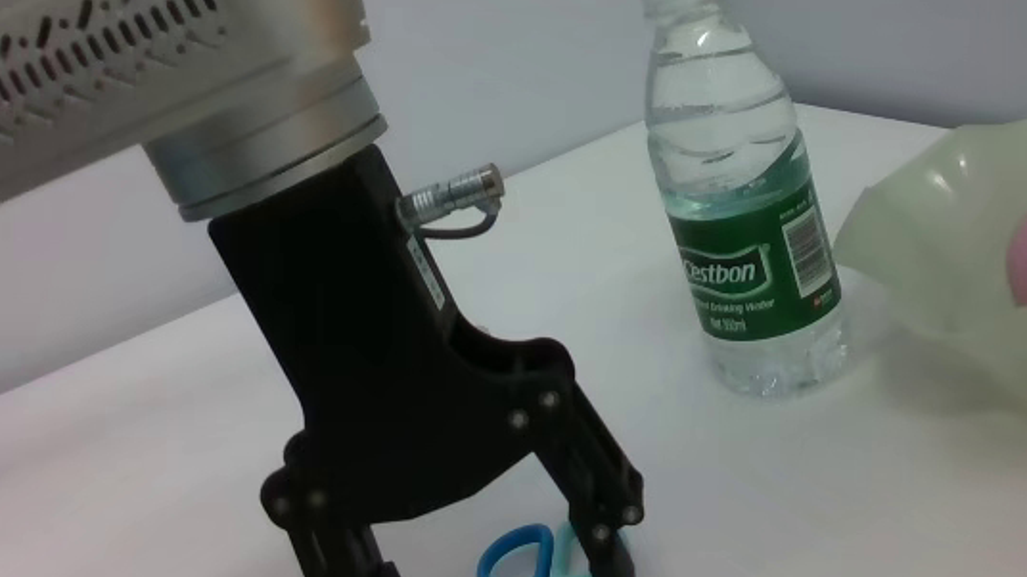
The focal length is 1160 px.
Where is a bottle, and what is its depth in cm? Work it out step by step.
Pixel: (740, 194)
Edge pixels: (659, 194), (805, 152)
Apparent span = √((805 − 659)² + (194 − 152)²) = 152 px
Physical span ≈ 5.8 cm
Distance = focal length × physical span ÷ apparent span = 1160 × 5.8 ÷ 152 = 44.3 cm
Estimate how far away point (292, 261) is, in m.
0.277
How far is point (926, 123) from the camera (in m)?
0.738
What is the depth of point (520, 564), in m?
0.409
